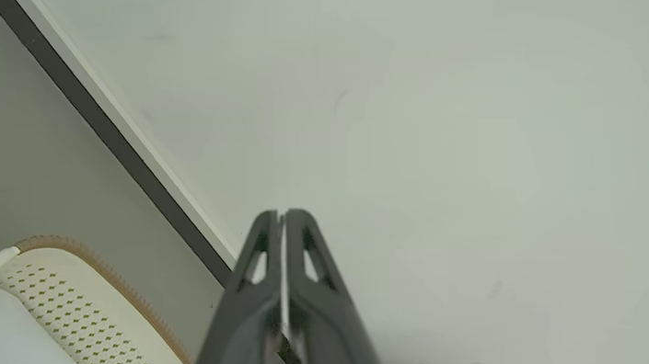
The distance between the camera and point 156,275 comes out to 705 millimetres.
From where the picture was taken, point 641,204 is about 685 millimetres away.
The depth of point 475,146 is 662 millimetres.
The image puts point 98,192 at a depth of 663 millimetres.
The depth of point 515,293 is 788 millimetres.
